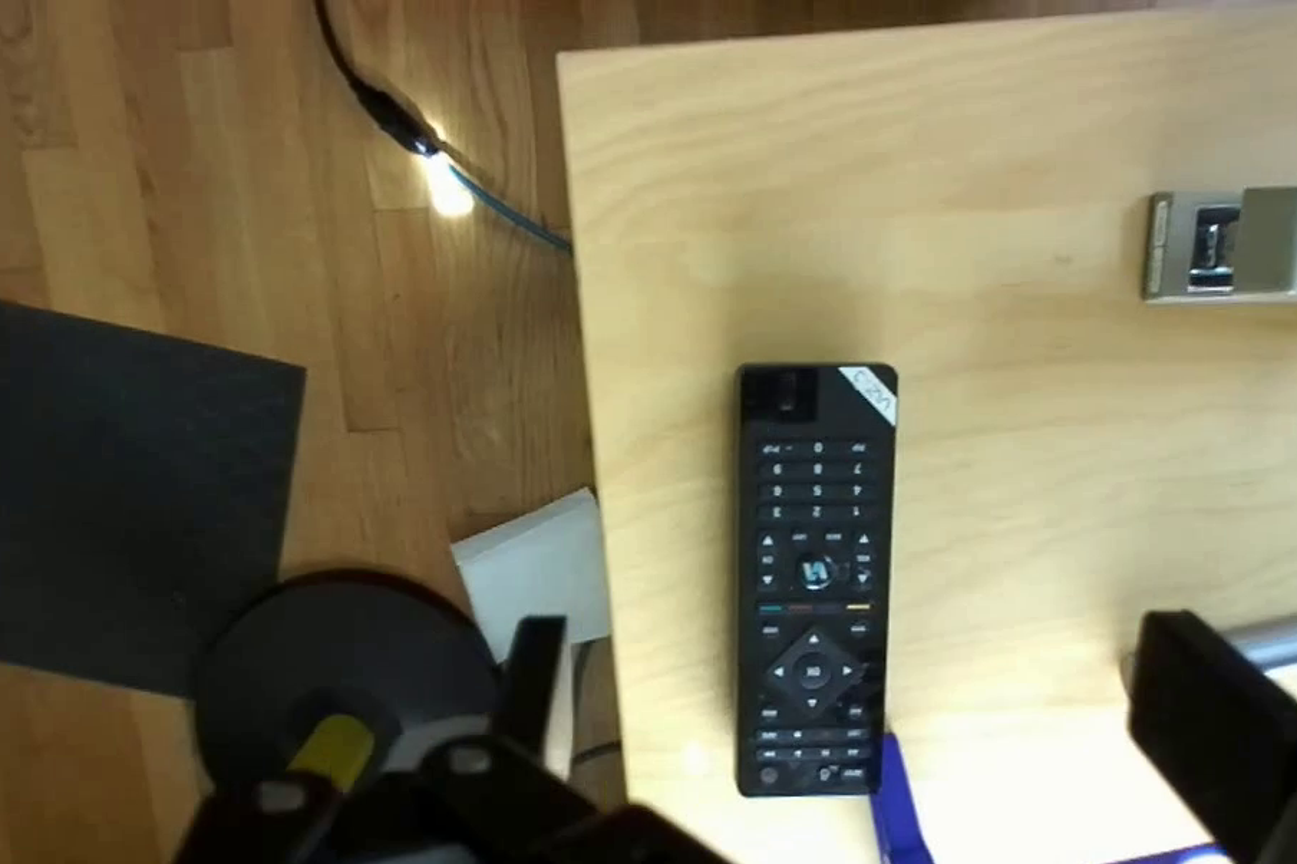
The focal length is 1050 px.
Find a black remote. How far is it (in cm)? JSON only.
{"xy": [815, 442], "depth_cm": 36.3}
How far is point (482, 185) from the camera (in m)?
1.073
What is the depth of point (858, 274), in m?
0.374
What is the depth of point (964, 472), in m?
0.393
